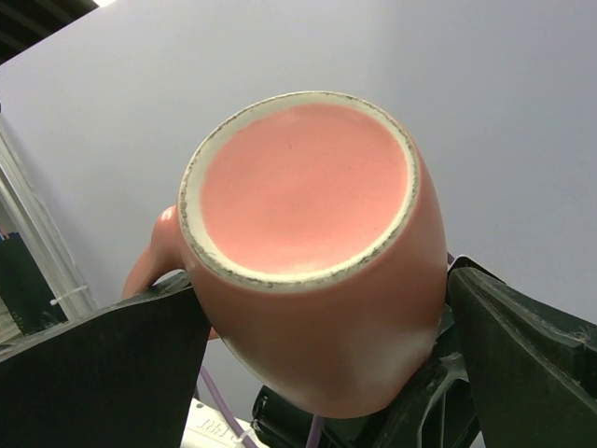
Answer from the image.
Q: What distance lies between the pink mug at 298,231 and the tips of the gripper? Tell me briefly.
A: From the fingertips, the distance to the pink mug at 298,231 comes to 5.7 cm.
